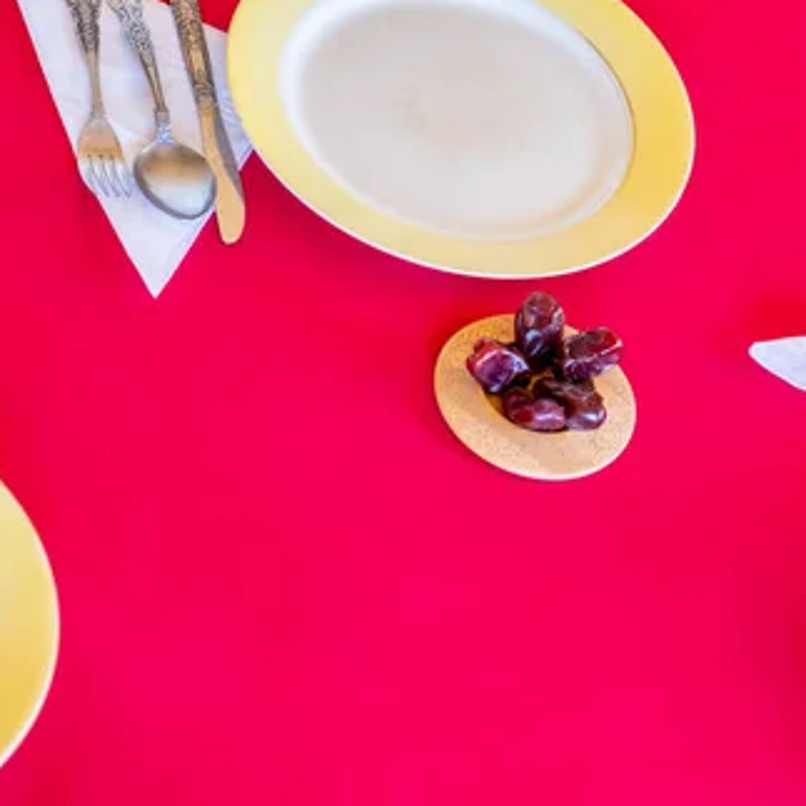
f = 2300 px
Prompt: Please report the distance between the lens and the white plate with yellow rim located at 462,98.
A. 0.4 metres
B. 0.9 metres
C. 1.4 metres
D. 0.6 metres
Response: C. 1.4 metres

